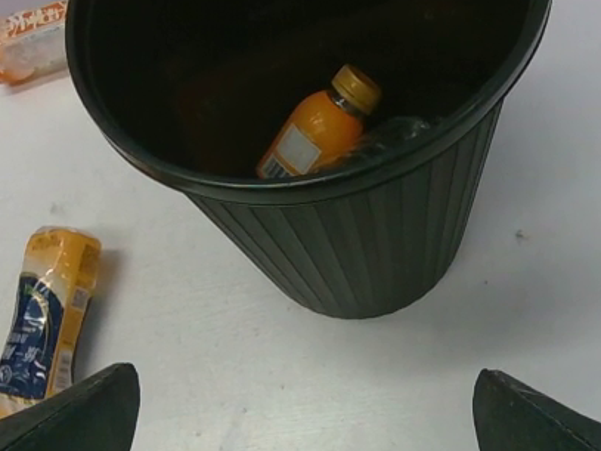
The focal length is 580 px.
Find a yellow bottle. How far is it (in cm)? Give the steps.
Position in the image: (61, 258)
Opposite edges: (13, 320), (78, 337)
Size in pixels = √((78 − 13)² + (337 − 320)²) = 67 px
Real size ≈ 5.4 cm
Depth = focal length × real size / size in pixels = 580 × 5.4 / 67 = 46.7 cm
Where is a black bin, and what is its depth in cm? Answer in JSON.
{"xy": [195, 51], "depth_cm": 38.4}
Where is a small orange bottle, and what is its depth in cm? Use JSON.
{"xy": [324, 127], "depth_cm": 45.8}
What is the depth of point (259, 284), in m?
0.520
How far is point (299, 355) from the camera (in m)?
0.493
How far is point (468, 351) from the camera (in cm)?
46.9
